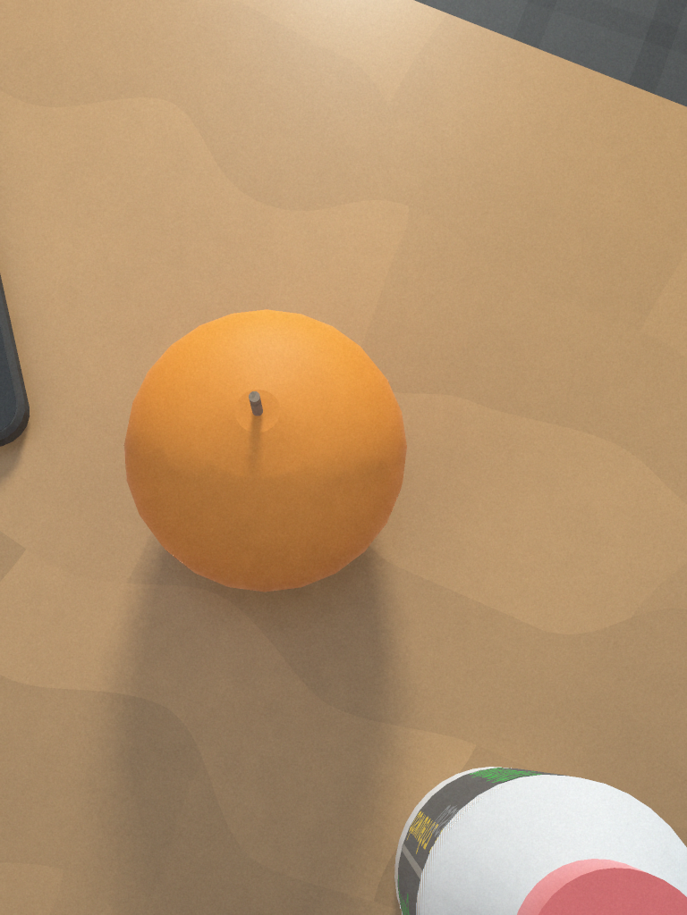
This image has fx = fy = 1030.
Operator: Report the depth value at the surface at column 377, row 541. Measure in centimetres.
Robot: 29.6
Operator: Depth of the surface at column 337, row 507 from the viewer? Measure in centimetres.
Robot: 24.1
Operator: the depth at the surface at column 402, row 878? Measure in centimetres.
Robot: 24.4
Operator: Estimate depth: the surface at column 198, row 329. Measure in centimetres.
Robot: 25.9
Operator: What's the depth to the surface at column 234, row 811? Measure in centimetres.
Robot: 27.6
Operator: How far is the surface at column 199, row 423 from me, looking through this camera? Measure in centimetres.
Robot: 23.7
